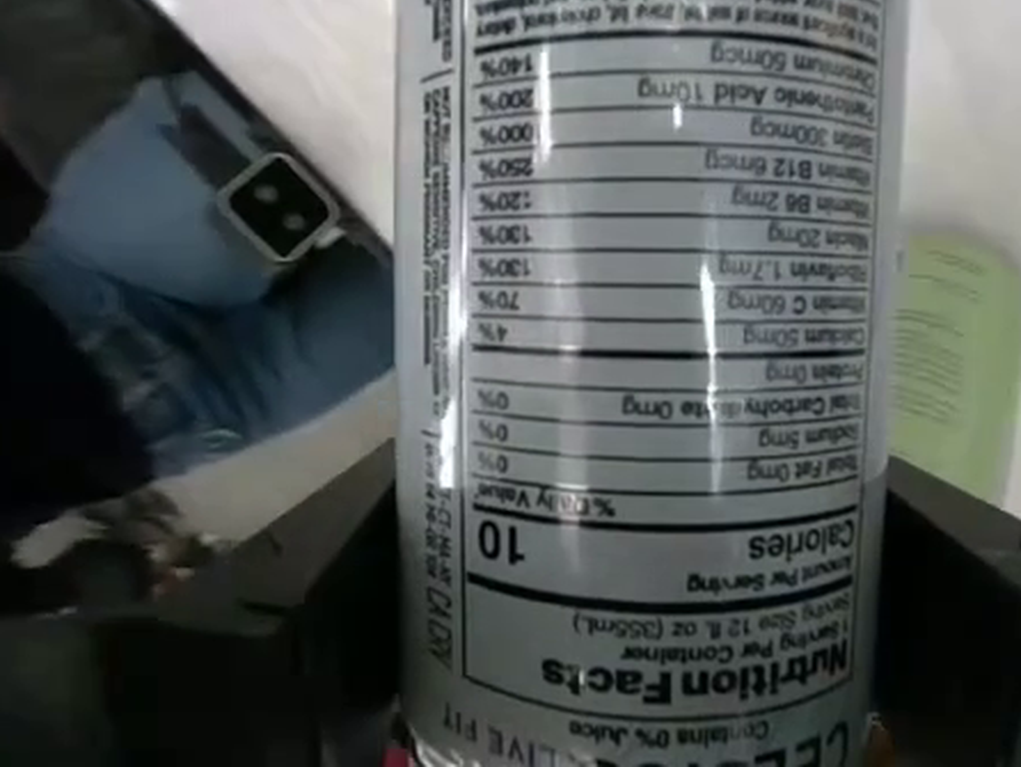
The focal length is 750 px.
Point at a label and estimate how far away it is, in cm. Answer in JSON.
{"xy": [648, 106], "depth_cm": 6.4}
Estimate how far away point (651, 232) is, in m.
0.064
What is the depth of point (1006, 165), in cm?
22.1
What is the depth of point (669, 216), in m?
0.064
